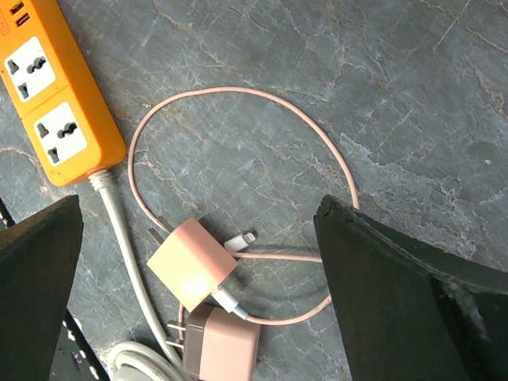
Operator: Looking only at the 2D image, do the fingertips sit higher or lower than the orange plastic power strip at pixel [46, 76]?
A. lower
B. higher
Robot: A
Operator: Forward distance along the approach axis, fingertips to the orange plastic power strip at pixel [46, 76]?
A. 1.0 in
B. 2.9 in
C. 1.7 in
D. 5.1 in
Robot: D
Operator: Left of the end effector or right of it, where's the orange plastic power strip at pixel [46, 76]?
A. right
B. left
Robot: B
